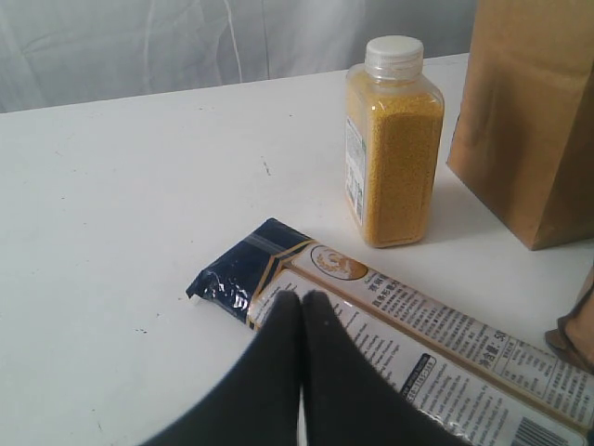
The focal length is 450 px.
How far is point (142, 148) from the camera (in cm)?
55.5
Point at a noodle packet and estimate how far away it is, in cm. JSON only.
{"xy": [418, 325], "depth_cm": 27.2}
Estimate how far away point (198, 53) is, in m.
0.753
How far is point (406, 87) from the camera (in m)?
0.315
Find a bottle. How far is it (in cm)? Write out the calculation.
Pixel: (394, 150)
Edges: (392, 246), (396, 36)
Apparent size = sqrt((396 - 392)^2 + (246 - 36)^2) = 210 px
Physical size: about 16.2 cm
Depth = focal length * physical size / apparent size = 450 * 16.2 / 210 = 34.7 cm
